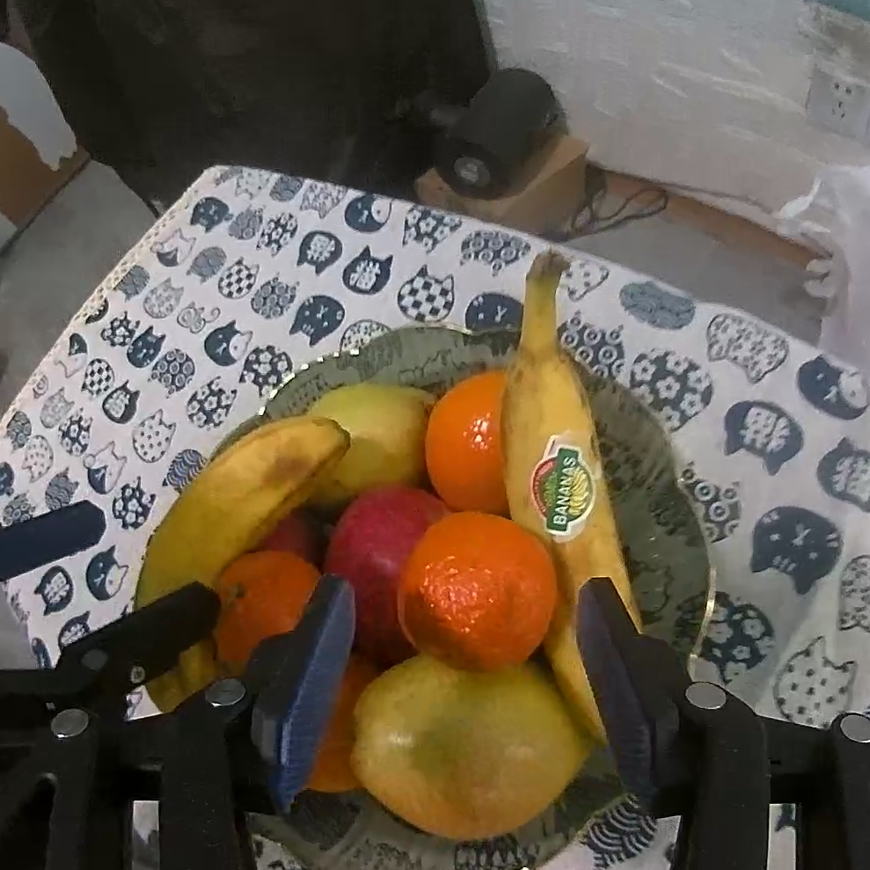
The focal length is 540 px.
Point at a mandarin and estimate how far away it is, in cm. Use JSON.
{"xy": [477, 591], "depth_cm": 14.5}
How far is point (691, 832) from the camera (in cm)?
4.9
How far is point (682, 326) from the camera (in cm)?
25.0
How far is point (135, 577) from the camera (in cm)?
28.8
